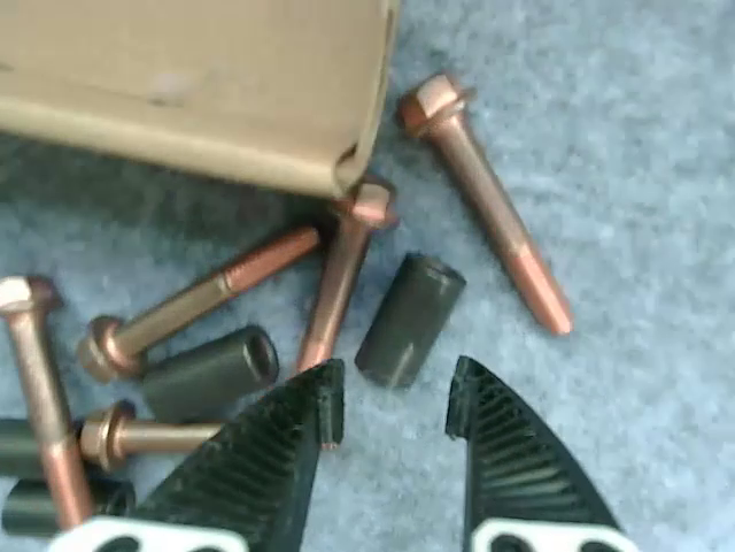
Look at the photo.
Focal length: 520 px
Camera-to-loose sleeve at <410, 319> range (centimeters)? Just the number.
13.7

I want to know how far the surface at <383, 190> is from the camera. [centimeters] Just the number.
12.5

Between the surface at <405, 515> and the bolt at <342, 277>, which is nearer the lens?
bolt at <342, 277>

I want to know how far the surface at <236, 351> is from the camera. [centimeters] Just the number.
13.9

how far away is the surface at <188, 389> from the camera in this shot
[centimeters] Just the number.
14.2

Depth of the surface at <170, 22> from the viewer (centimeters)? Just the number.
12.5

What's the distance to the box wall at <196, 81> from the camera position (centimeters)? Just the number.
12.8

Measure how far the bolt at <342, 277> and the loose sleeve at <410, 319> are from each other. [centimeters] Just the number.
2.1

